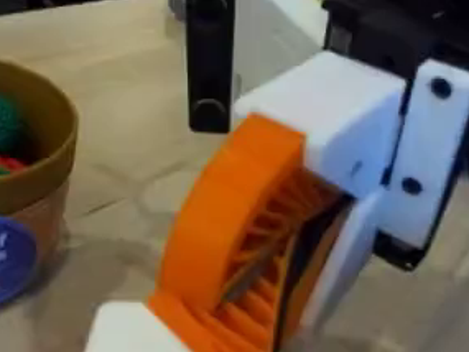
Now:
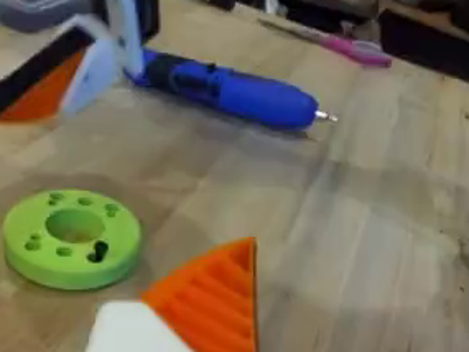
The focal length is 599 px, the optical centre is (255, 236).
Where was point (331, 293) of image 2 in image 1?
out of view
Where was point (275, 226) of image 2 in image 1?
[441, 261]
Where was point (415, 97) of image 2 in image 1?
out of view
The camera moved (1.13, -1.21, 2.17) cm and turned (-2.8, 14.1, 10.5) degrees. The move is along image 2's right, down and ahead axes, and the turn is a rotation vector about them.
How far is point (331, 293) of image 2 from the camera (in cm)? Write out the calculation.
In image 1: out of view, so can't triangulate
Depth by eye ≈ 43.9 cm
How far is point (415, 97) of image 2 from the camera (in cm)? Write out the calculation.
In image 1: out of view, so can't triangulate
Depth by eye ≈ 82.0 cm
